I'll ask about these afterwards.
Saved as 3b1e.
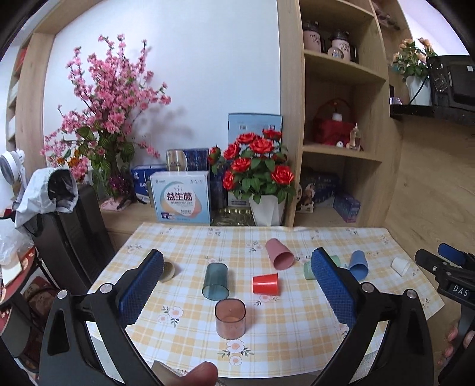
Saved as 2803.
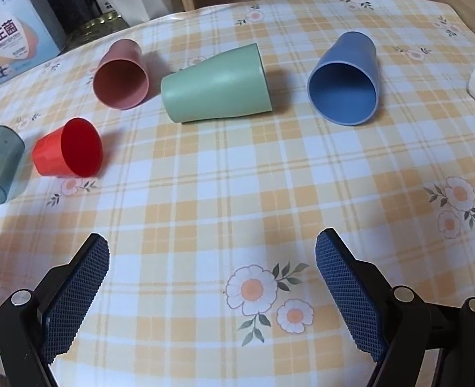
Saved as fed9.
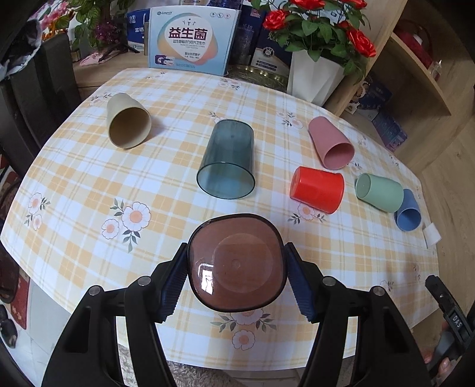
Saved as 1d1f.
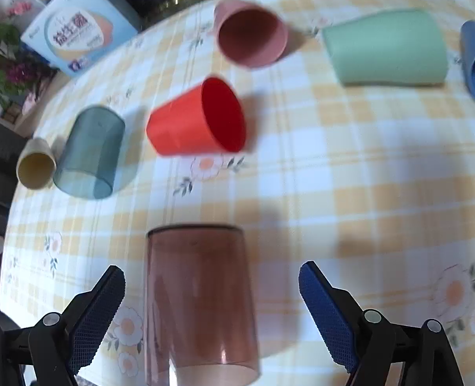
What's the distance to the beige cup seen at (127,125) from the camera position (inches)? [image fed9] 9.7 in
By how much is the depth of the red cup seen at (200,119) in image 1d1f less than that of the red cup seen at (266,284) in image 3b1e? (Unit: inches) 10.5 in
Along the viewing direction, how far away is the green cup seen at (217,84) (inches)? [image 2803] 10.1 in
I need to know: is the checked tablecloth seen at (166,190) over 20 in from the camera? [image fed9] no
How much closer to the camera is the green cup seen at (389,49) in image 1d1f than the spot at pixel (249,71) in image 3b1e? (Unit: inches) 26.4 in
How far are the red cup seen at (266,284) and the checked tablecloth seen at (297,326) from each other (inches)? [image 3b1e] 5.6 in
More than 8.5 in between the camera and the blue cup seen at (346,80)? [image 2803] yes
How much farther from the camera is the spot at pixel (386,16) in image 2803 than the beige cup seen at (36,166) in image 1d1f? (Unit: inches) 2.9 in
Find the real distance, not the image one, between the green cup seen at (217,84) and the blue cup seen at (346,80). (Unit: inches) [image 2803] 5.7 in
